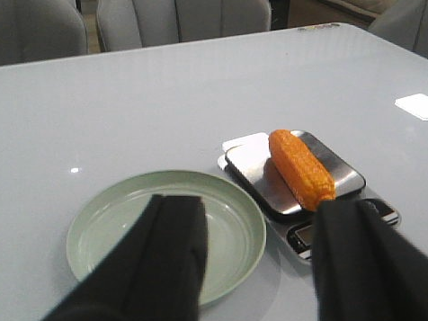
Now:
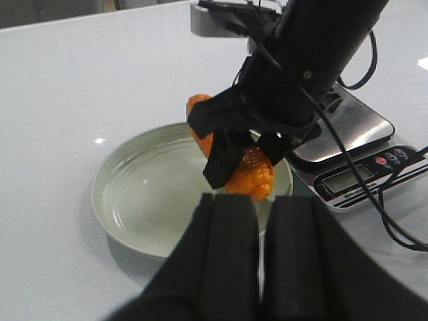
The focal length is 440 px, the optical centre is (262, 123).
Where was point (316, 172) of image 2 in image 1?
[288, 223]
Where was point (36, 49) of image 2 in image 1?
[19, 90]
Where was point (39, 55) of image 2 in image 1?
[21, 96]
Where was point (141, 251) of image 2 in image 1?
hidden
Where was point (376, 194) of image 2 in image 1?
hidden
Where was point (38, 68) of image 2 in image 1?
[19, 110]
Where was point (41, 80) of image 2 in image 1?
[22, 122]
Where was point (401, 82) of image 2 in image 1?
[374, 132]
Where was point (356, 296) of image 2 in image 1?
on the gripper
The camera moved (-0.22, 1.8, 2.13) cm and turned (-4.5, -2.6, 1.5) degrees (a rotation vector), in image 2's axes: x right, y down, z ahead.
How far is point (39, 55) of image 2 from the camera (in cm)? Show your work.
Same point in image 1: (21, 96)
Lens distortion: small
With the camera's turn undone = (21, 96) rotated by (4.5, 2.6, -1.5) degrees = (44, 68)
Disparity in y = 68 − 55 = 13 px
Pixels from centre = 68 − 123 = -55 px
Depth = (focal length × move down − pixels from centre × move ahead) ÷ disparity = (440 × 1.8 − (-55) × 2.13) ÷ 13 = (792 − (-117.15)) ÷ 13 = 909.15 ÷ 13 = 69.9 cm
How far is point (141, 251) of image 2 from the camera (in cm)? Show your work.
Same point in image 1: hidden, so can't triangulate
Estimated depth ≈ 36.7 cm
